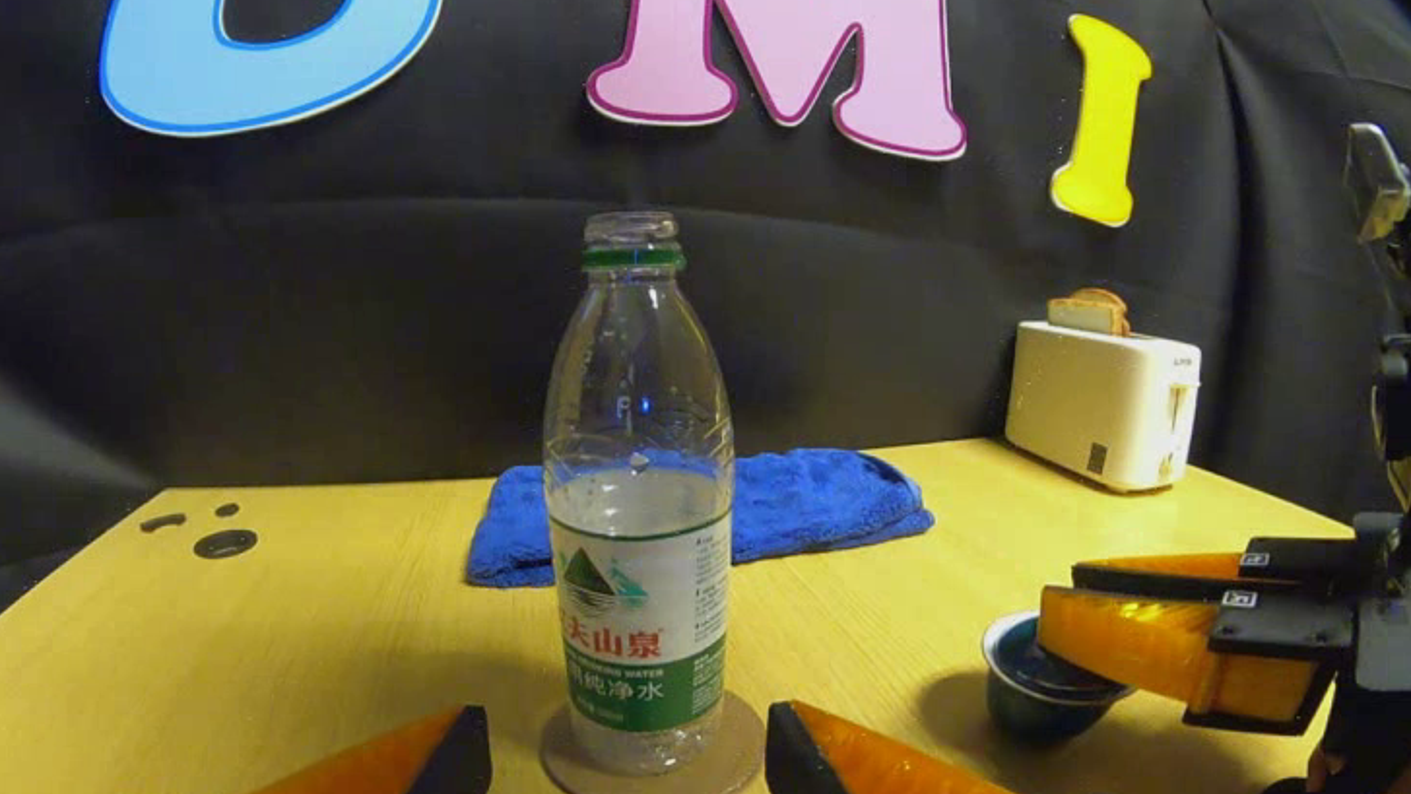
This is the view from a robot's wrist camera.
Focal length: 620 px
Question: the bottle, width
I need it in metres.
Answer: 0.056 m

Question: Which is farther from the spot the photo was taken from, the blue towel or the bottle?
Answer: the blue towel

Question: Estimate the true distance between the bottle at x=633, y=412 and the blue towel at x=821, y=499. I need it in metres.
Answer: 0.325 m

